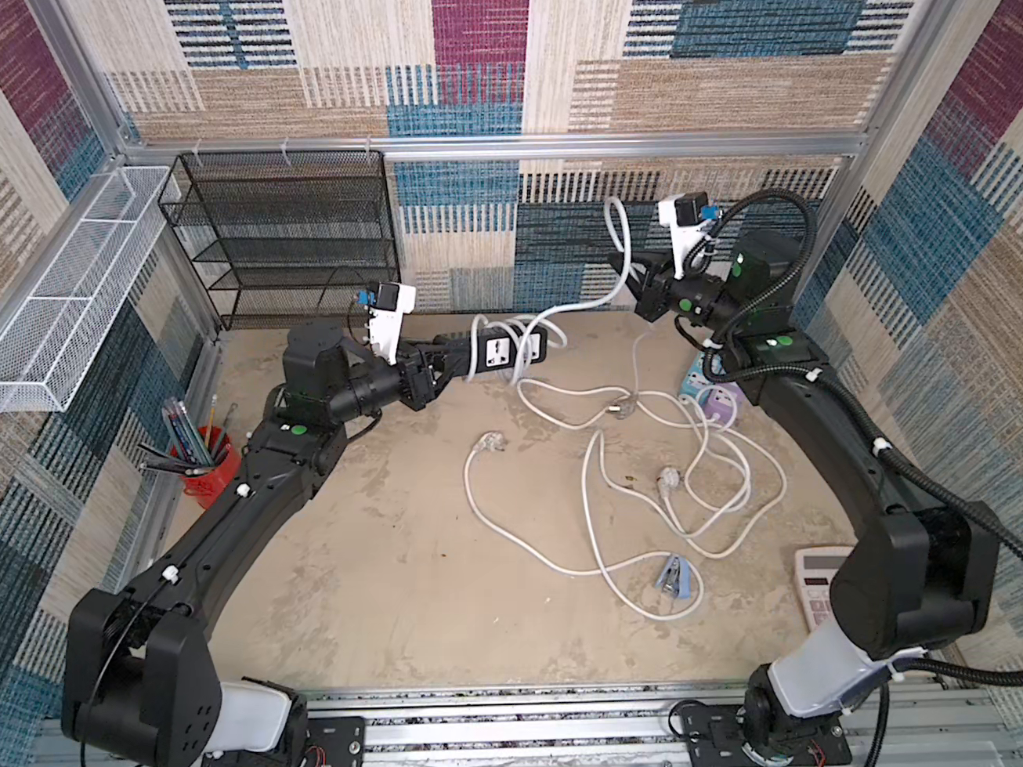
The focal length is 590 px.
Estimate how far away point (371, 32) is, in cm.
83.0
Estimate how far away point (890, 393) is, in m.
0.951
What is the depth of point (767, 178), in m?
1.037
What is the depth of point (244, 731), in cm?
57.4
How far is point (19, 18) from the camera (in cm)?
75.4
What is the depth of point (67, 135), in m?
0.845
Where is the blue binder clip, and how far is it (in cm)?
(676, 577), 86.5 cm
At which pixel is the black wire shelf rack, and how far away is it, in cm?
(251, 219), 108.3 cm
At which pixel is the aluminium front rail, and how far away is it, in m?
(476, 756), 0.752 m
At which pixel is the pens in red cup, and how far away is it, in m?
(192, 454), 0.919 m
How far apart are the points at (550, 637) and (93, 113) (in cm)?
101.6
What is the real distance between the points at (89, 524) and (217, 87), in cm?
67.3
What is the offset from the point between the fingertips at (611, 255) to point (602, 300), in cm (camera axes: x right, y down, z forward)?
-2.4, 6.7, -6.0
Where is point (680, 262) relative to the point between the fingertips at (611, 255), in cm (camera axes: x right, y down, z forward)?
5.9, 2.7, -9.0
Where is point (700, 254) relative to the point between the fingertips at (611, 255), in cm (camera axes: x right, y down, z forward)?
8.0, 1.9, -9.7
